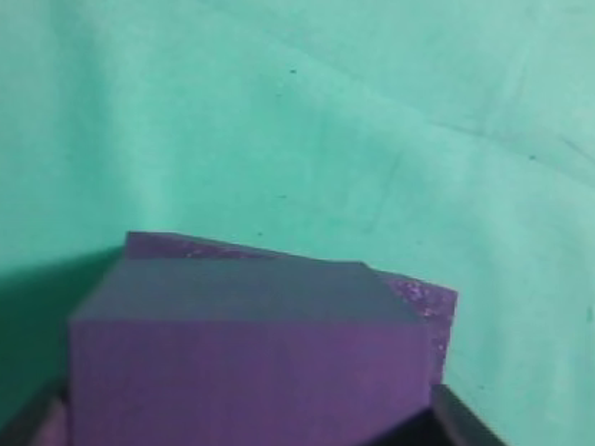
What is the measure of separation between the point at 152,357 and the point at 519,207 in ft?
0.617

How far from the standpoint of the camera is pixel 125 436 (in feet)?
0.318

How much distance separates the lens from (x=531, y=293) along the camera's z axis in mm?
255

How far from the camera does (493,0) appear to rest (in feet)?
0.849

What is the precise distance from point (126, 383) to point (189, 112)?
17.2cm

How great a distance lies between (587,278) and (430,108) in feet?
0.265

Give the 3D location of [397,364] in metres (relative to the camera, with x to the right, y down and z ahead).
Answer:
(0.015, 0.021, 0.104)

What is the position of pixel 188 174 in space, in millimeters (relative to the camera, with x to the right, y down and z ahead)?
(-40, -18, 255)

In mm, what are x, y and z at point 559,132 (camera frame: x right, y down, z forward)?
(92, -32, 257)

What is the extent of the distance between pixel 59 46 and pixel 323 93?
9.9 centimetres

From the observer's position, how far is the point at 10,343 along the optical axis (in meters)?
0.252

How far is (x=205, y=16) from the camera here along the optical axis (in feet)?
0.846

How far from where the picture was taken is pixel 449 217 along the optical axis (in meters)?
0.256

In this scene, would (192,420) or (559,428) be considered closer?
(192,420)

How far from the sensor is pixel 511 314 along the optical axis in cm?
25.5

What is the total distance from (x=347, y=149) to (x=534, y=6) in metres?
0.083

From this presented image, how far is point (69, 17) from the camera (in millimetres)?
257

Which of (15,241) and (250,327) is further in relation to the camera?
(15,241)

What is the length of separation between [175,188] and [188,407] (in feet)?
0.536

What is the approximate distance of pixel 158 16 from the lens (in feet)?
0.845

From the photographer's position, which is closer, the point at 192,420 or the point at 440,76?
the point at 192,420
